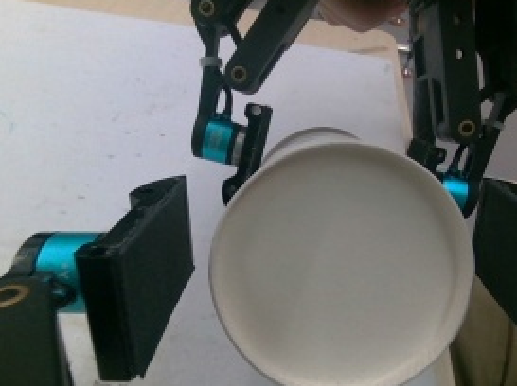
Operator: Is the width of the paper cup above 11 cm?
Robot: no
